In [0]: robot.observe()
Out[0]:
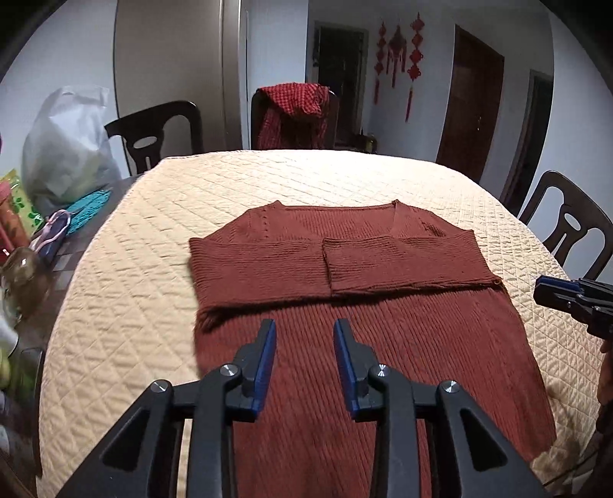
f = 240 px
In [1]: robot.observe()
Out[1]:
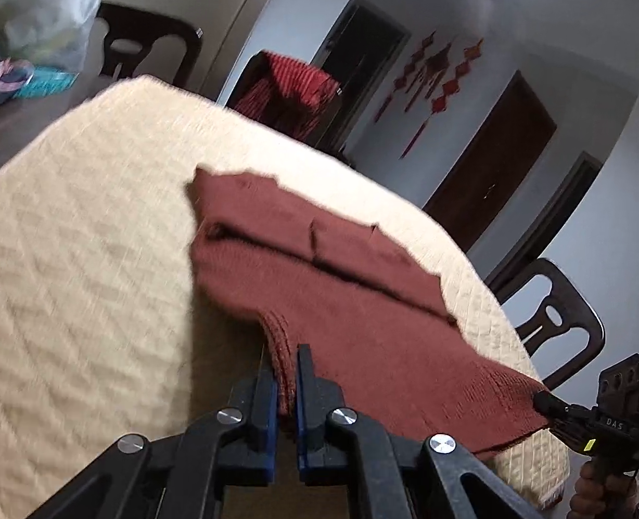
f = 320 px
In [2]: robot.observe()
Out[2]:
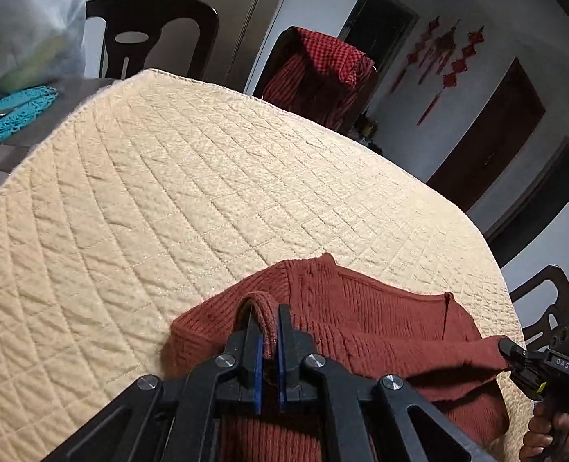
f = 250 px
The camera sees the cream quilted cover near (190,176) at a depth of 226 mm.
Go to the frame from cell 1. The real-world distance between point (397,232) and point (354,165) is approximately 3128 mm.
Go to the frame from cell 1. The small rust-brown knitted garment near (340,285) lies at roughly 304 mm from the camera.
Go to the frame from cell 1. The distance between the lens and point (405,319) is 323 mm.
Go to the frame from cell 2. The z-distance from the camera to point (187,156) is 243 mm.
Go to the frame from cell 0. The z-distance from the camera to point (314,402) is 143 mm.
